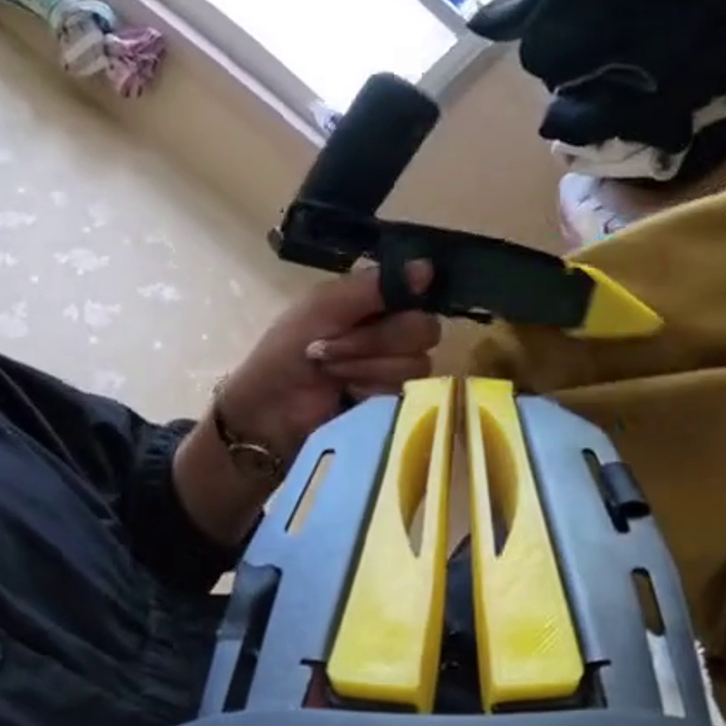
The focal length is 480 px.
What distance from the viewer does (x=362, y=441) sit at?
0.099m

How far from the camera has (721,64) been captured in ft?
1.299

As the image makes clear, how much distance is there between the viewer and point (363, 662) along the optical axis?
0.192ft

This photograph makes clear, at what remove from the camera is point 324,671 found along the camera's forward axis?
5.9 cm

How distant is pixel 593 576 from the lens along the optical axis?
6.3 cm

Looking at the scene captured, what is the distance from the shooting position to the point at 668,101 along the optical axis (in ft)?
1.439

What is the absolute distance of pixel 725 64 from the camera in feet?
1.295

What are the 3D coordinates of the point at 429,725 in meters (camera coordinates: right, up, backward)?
(0.006, -0.041, -0.045)

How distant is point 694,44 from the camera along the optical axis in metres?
0.391

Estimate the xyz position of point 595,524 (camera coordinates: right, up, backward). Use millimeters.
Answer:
(39, -27, -72)

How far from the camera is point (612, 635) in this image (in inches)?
2.15

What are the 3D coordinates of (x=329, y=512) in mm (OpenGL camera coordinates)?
(-6, -26, -83)

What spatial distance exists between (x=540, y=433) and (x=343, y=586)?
5.1 centimetres
